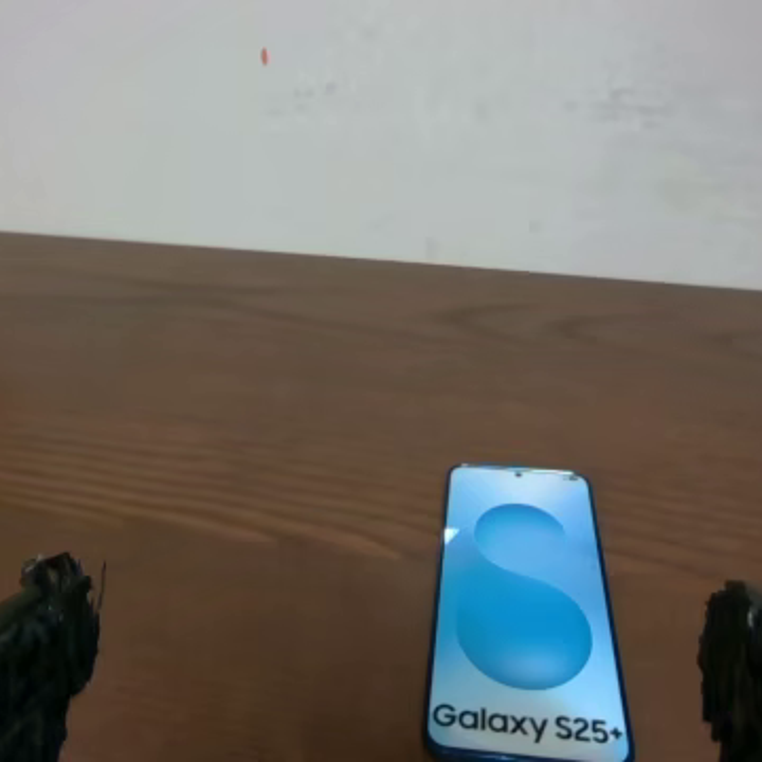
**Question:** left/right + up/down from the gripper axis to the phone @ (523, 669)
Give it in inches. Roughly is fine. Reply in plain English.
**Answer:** The alignment correction needed for the phone @ (523, 669) in the gripper's frame is 2 in to the right and 6 in down.

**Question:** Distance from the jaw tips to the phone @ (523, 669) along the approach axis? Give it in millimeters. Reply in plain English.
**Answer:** The forward distance from the fingertips along the gripper's axis to the phone @ (523, 669) is 121 mm.

